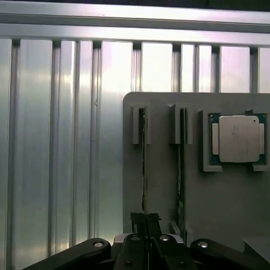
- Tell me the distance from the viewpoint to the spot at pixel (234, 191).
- ~212mm
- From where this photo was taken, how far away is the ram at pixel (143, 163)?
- ~205mm
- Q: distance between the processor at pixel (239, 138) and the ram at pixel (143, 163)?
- ~91mm
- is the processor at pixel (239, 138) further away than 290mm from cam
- no
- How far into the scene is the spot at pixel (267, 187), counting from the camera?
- ~213mm
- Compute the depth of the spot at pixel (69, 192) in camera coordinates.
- ~215mm
